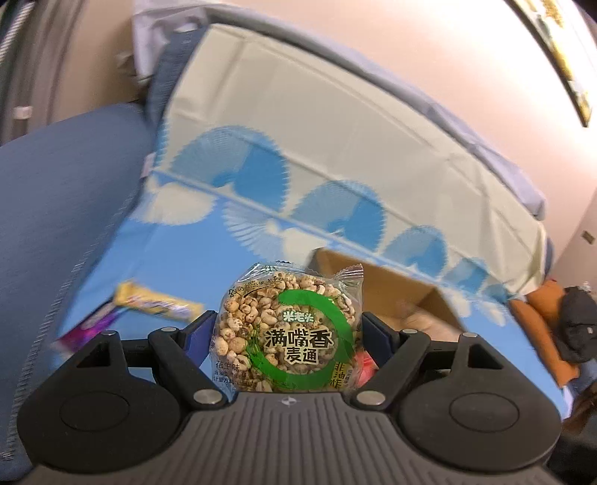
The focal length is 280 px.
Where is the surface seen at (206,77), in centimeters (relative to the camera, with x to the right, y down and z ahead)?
(-17.9, -36.5, 48.6)

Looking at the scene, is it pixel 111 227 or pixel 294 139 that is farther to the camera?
pixel 294 139

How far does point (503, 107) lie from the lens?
2.391ft

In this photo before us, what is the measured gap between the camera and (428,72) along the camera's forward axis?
2.165 ft

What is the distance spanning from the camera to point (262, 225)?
624mm

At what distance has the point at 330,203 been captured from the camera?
0.668 m

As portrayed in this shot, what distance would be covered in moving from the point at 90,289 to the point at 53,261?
11.1 cm

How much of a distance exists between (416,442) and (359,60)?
2.394 ft

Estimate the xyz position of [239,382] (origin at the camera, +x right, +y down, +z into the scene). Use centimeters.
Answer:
(-2.3, 6.0, 11.3)

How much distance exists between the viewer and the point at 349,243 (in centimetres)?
72.4

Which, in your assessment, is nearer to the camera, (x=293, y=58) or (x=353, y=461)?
(x=353, y=461)

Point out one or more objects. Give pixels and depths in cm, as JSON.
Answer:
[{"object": "blue cloth", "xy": [179, 261], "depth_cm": 43.1}, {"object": "round puffed-grain snack pack", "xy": [287, 328], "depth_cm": 12.2}]

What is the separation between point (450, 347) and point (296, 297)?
0.074 meters

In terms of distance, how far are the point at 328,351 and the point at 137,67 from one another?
0.670 metres

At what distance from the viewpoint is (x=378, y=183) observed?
2.209 feet

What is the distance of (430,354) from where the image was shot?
0.079m

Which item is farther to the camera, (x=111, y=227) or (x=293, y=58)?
(x=293, y=58)

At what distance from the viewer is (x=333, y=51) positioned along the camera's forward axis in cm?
52.7
